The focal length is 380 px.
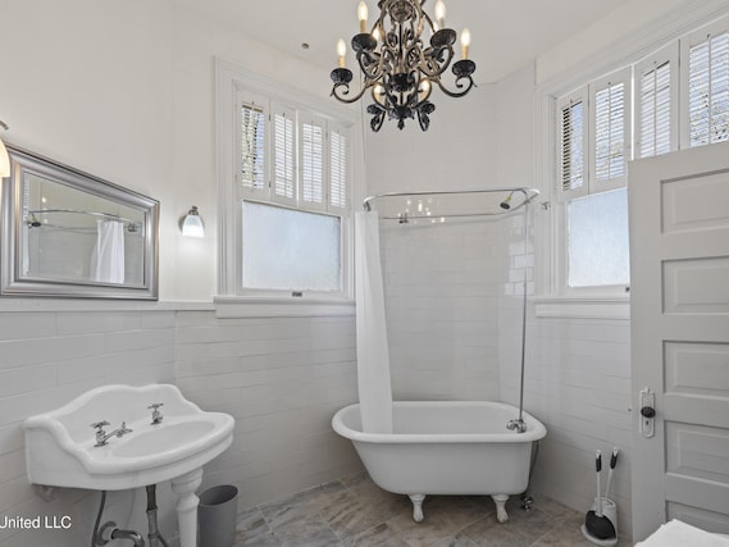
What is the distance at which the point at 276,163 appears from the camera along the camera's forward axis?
261 cm

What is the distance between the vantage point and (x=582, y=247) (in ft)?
7.97

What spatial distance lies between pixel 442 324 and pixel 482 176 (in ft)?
3.87

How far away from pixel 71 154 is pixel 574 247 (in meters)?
2.75

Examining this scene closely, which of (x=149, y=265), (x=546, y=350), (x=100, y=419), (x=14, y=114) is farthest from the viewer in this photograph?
(x=546, y=350)

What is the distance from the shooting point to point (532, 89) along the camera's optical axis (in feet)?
8.73

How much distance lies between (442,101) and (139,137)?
2.14 metres

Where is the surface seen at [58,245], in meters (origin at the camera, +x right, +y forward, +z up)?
(-1.20, 1.51, 0.11)

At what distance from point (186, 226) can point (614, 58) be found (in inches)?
105

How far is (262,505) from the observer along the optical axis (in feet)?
7.78

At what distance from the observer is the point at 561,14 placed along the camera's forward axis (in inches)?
88.0

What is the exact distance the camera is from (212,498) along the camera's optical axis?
7.04 feet

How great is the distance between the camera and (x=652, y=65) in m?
2.10

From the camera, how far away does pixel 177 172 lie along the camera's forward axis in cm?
219

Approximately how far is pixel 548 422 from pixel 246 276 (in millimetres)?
2212

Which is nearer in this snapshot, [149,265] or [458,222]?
[149,265]

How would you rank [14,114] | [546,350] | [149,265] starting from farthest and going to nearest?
[546,350] → [149,265] → [14,114]

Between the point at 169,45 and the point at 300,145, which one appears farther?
the point at 300,145

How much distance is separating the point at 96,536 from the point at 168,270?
122 centimetres

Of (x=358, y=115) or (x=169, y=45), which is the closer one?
(x=169, y=45)

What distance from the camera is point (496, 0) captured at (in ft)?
6.93

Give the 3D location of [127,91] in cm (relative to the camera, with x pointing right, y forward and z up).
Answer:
(-116, 188, 89)

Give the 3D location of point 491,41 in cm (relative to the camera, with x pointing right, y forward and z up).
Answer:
(83, 247, 151)
